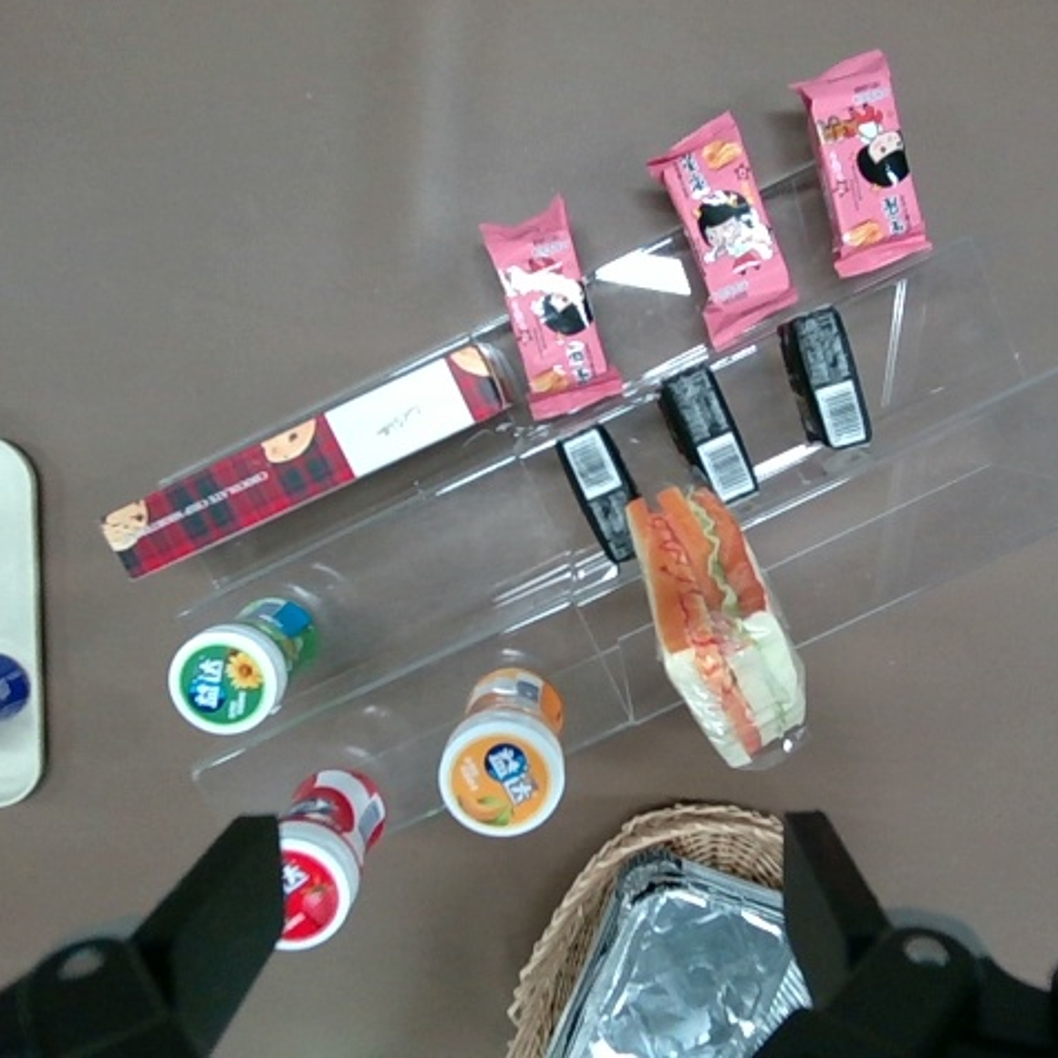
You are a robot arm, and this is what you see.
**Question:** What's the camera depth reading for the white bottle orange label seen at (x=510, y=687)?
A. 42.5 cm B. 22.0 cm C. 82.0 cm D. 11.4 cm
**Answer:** A.

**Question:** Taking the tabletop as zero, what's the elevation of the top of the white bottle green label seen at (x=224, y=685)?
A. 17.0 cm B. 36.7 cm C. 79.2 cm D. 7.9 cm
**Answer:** A.

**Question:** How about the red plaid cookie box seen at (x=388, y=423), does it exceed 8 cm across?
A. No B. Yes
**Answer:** A.

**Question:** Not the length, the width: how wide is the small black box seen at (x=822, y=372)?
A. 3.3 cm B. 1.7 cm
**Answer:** A.

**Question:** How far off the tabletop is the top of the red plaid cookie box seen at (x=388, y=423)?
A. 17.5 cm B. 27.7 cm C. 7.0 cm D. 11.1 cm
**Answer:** D.

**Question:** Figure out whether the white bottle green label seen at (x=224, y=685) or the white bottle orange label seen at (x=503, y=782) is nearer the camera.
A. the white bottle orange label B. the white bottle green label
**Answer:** A.

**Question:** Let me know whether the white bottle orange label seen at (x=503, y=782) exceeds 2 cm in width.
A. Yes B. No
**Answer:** A.

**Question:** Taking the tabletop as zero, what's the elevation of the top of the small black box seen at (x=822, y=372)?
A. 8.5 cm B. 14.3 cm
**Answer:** B.

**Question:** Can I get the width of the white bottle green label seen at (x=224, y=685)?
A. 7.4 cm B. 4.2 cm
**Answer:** B.

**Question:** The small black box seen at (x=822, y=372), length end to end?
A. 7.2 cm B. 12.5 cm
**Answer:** A.

